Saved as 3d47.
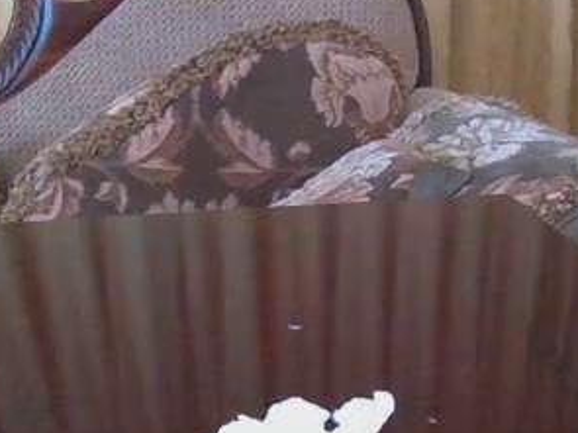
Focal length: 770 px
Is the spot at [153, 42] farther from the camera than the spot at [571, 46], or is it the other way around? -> spot at [571, 46]
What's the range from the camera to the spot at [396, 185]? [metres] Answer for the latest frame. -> 1.05
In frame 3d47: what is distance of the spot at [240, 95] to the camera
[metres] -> 1.35
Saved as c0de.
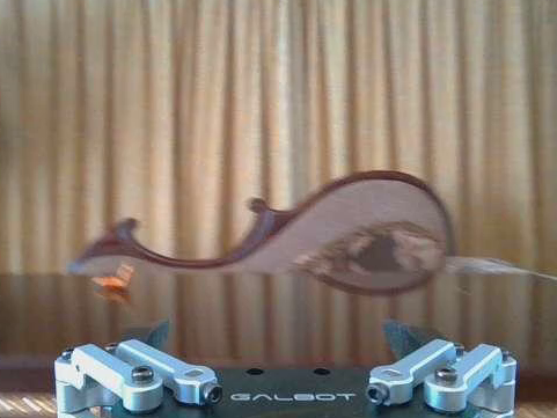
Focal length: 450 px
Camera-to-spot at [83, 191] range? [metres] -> 2.48
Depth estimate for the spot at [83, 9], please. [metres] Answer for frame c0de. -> 2.49
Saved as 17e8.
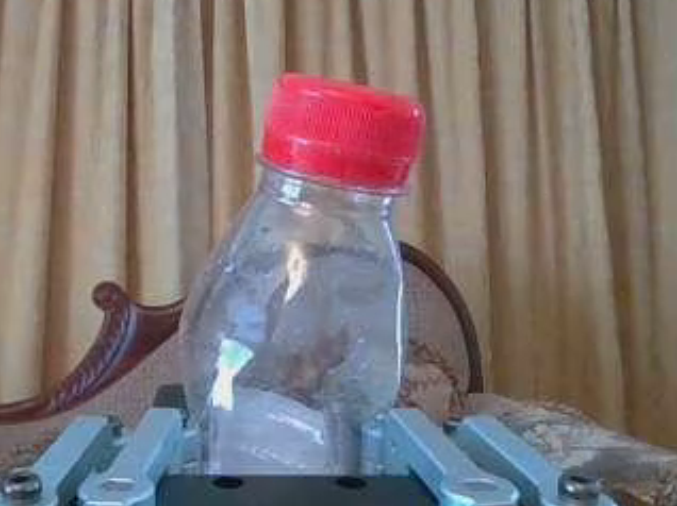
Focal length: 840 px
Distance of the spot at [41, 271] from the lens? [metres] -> 2.24
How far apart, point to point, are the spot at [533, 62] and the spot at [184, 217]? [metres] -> 1.15
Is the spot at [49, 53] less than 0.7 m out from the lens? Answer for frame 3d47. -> nope
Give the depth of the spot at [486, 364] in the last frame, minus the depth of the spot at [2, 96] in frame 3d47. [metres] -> 0.89
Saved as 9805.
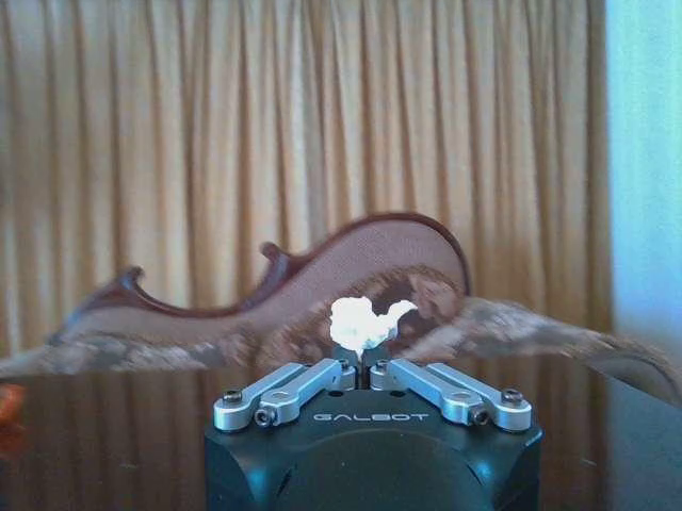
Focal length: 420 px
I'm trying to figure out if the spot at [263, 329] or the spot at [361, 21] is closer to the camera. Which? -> spot at [263, 329]
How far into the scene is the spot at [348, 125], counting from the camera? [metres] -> 2.22
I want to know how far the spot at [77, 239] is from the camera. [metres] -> 2.18
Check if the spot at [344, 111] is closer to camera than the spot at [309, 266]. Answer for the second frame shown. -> nope
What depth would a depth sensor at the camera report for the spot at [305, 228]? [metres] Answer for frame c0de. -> 1.89
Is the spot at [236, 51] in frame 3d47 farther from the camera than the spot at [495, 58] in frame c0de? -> nope
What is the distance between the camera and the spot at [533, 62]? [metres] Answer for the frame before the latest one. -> 2.56
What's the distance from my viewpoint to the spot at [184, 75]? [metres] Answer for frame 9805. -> 2.17
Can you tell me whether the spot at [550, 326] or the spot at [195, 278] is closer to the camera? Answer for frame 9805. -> spot at [550, 326]
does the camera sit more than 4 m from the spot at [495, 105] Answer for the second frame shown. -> nope
